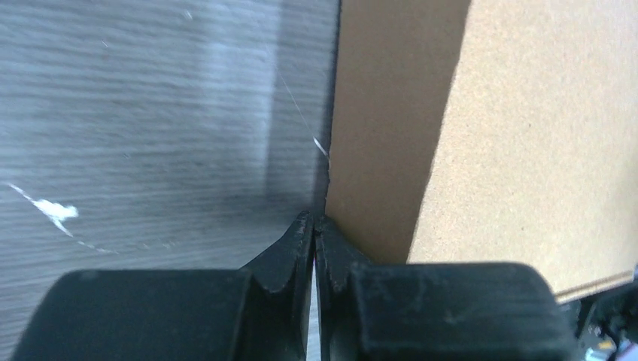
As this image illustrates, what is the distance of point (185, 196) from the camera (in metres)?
0.123

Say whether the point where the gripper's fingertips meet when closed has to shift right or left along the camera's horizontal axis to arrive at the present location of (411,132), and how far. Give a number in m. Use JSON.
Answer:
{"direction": "right", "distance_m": 0.029}

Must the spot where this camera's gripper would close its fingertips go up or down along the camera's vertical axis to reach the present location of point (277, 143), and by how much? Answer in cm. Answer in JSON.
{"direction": "up", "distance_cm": 3.4}

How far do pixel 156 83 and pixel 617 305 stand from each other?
44.5 centimetres

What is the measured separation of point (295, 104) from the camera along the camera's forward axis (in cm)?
13.0

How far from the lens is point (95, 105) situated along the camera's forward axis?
0.103m

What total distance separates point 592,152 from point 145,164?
0.171m

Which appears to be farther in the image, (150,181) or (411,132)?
(150,181)

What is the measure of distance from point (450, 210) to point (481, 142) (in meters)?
0.022

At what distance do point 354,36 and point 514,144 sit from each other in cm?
6.4

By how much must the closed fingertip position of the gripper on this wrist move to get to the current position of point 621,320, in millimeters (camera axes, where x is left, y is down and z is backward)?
(-319, 127, -189)

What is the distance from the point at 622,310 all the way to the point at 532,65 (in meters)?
0.384

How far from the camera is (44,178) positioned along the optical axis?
0.103m

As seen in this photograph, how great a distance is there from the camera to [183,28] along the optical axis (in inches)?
4.19

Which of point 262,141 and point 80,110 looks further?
point 262,141

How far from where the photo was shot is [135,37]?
0.333 feet

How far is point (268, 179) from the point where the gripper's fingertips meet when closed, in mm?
30

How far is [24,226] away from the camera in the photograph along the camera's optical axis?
10.4 cm

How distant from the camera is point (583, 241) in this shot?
148 mm

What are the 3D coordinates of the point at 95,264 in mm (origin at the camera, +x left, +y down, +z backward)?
(81, 30, -117)

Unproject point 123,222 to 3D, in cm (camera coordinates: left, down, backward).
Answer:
(7.1, 1.5, -11.7)

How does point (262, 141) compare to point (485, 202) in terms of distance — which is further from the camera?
point (262, 141)

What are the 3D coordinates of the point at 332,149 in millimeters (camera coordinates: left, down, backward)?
(-6, -14, -134)

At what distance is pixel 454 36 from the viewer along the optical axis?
79 millimetres

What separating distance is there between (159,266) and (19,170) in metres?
0.055
